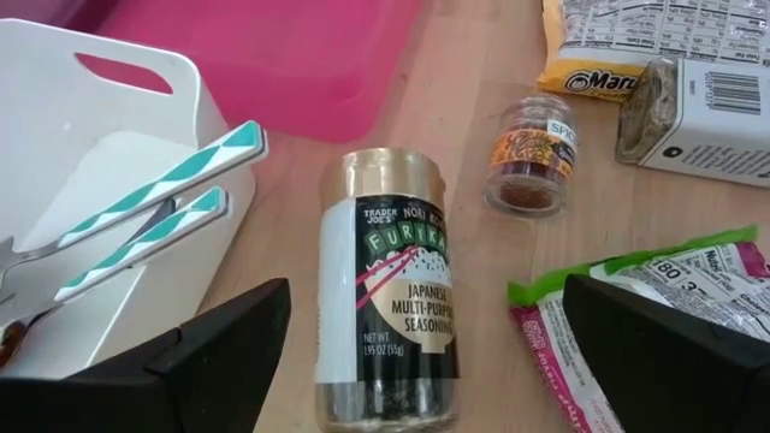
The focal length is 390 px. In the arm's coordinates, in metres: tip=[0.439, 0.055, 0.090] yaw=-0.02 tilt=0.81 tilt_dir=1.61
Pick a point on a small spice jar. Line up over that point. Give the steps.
Small spice jar: at (528, 156)
Going straight down, the gripper lands at: (422, 316)
Error right in the image ≈ 0.053 m
Error up in the image ≈ 0.075 m
Image right, in the arm's axes = (cos(yaw), sin(yaw)) = (cos(-0.02), sin(-0.02)) = (1.000, -0.020)
Image up, in the arm's axes = (-sin(yaw), cos(yaw)) = (0.020, 1.000)
Move = error right * image right + error up * image up = 0.053 * (1.000, -0.020) + 0.075 * (0.020, 1.000) = (0.054, 0.074) m
Goal = tip + move = (0.439, 0.055) + (0.054, 0.074) = (0.493, 0.129) m
Length of the move = sqrt(0.054^2 + 0.074^2) = 0.092 m
Lined up before moving (within 0.02 m)? 0.092 >= 0.02, so no
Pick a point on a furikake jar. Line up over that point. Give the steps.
Furikake jar: at (391, 289)
Going straight down, the gripper lands at: (422, 316)
Error right in the image ≈ -0.011 m
Error up in the image ≈ 0.010 m
Image right, in the arm's axes = (cos(yaw), sin(yaw)) = (cos(-0.02), sin(-0.02)) = (1.000, -0.020)
Image up, in the arm's axes = (-sin(yaw), cos(yaw)) = (0.020, 1.000)
Move = error right * image right + error up * image up = -0.011 * (1.000, -0.020) + 0.010 * (0.020, 1.000) = (-0.011, 0.010) m
Goal = tip + move = (0.439, 0.055) + (-0.011, 0.010) = (0.428, 0.065) m
Length of the move = sqrt((-0.011)^2 + 0.010^2) = 0.015 m
Lined up before moving (within 0.02 m)? 0.015 < 0.02, so yes
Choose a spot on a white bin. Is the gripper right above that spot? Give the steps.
White bin: at (72, 156)
Going straight down, the gripper lands at: (422, 316)
Error right in the image ≈ -0.215 m
Error up in the image ≈ 0.112 m
Image right, in the arm's axes = (cos(yaw), sin(yaw)) = (cos(-0.02), sin(-0.02)) = (1.000, -0.020)
Image up, in the arm's axes = (-sin(yaw), cos(yaw)) = (0.020, 1.000)
Move = error right * image right + error up * image up = -0.215 * (1.000, -0.020) + 0.112 * (0.020, 1.000) = (-0.213, 0.116) m
Goal = tip + move = (0.439, 0.055) + (-0.213, 0.116) = (0.226, 0.171) m
Length of the move = sqrt((-0.213)^2 + 0.116^2) = 0.243 m
Lined up (within 0.02 m)? 0.243 >= 0.02, so no
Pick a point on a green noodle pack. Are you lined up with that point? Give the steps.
Green noodle pack: at (674, 289)
Going straight down, the gripper lands at: (422, 316)
Error right in the image ≈ 0.105 m
Error up in the image ≈ 0.014 m
Image right, in the arm's axes = (cos(yaw), sin(yaw)) = (cos(-0.02), sin(-0.02)) = (1.000, -0.020)
Image up, in the arm's axes = (-sin(yaw), cos(yaw)) = (0.020, 1.000)
Move = error right * image right + error up * image up = 0.105 * (1.000, -0.020) + 0.014 * (0.020, 1.000) = (0.105, 0.012) m
Goal = tip + move = (0.439, 0.055) + (0.105, 0.012) = (0.544, 0.067) m
Length of the move = sqrt(0.105^2 + 0.012^2) = 0.106 m
Lined up (within 0.02 m)? 0.106 >= 0.02, so no
